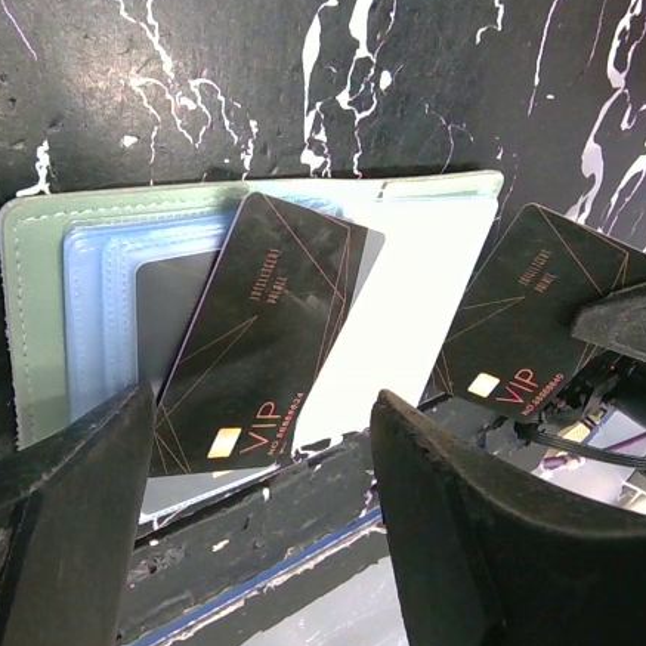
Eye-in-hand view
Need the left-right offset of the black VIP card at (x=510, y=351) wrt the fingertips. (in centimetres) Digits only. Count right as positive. +9.4
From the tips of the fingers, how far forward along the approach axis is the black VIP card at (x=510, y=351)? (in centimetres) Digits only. 5.3
